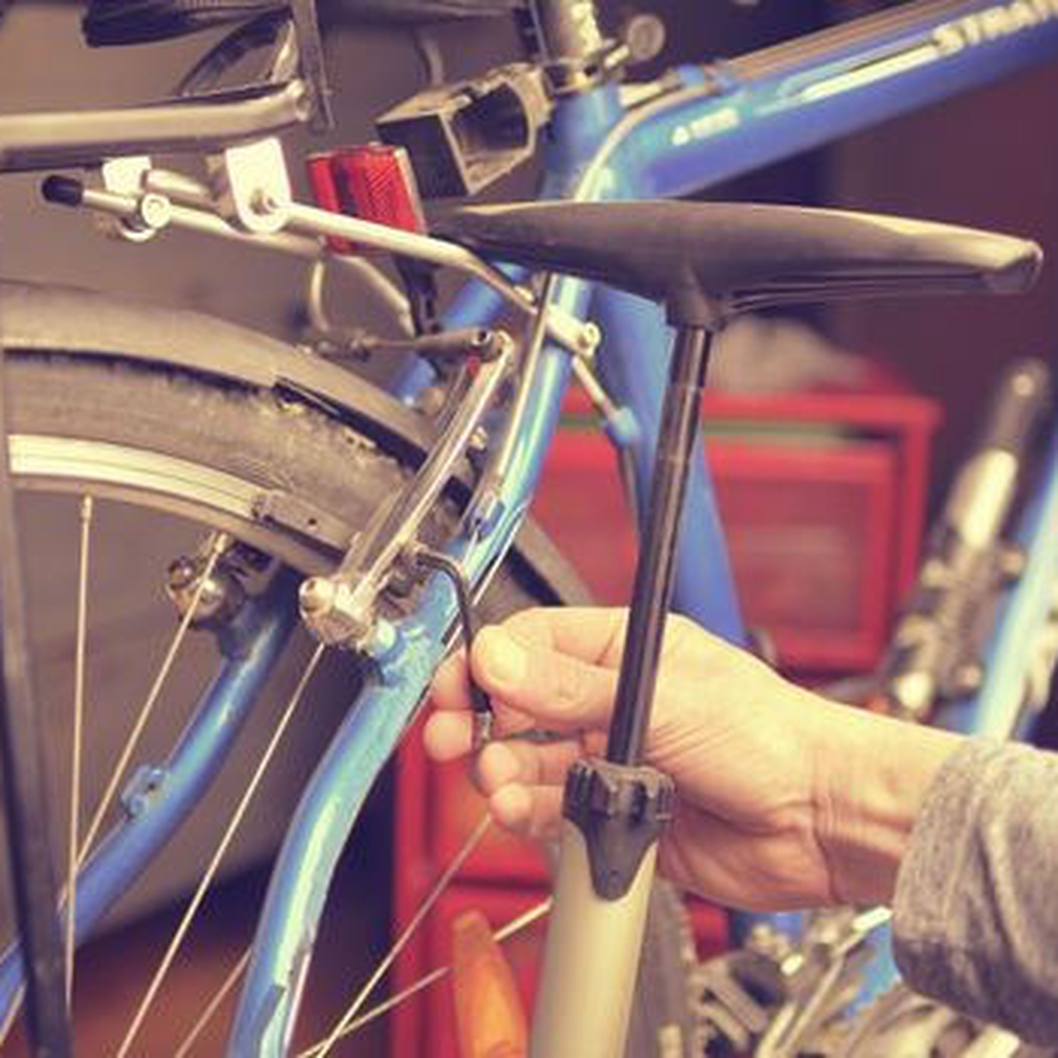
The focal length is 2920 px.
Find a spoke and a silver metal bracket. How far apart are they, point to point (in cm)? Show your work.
Spoke: at (77, 739), depth: about 95.2 cm
Silver metal bracket: at (400, 515), depth: about 91.9 cm
Difference across the image: about 12.8 cm
Depth difference = 95.2 - 91.9 = 3.3 cm
Distance = sqrt(difference across the image^2 + depth difference^2) = sqrt(12.8^2 + 3.3^2) = 13.2 cm
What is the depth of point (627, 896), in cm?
87.3
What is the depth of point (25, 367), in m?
0.861
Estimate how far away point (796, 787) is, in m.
0.985
